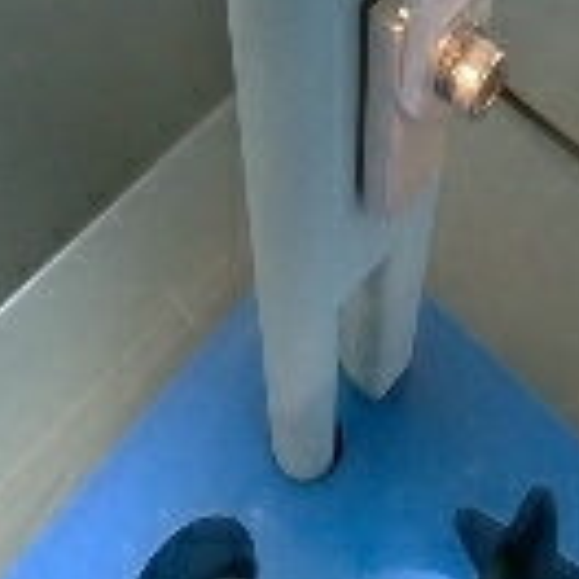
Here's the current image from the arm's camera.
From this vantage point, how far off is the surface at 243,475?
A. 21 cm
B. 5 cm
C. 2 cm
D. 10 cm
A
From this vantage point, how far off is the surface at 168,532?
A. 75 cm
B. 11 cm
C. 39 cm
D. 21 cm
D
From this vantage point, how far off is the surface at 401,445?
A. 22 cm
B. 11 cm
A
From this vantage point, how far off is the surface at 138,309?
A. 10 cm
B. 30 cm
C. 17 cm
B
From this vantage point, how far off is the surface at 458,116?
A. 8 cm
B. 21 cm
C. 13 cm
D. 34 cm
D
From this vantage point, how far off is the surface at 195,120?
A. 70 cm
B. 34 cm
B
